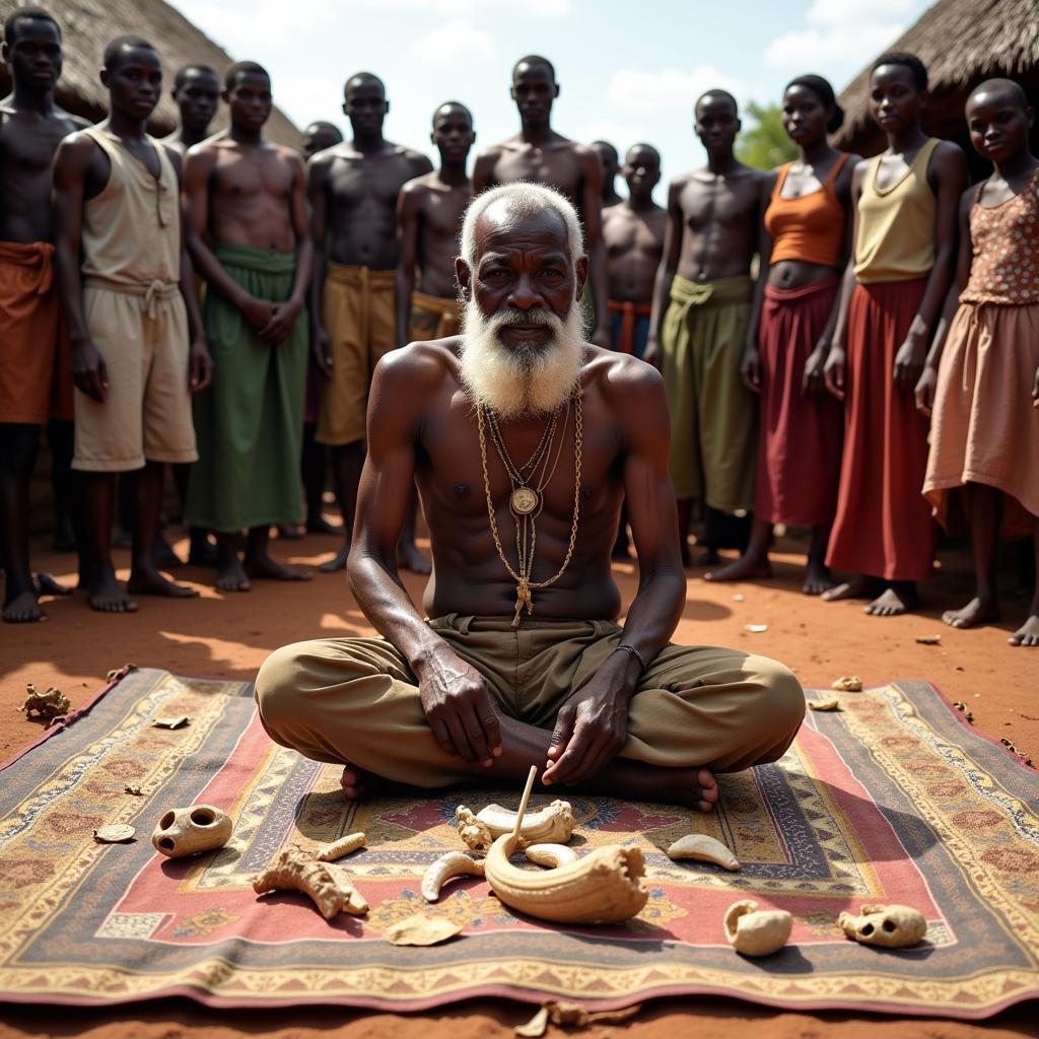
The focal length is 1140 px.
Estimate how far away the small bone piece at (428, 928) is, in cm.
241.0
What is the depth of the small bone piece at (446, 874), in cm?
267.6
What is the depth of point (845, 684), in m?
4.531
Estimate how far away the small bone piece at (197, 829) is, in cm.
283.4
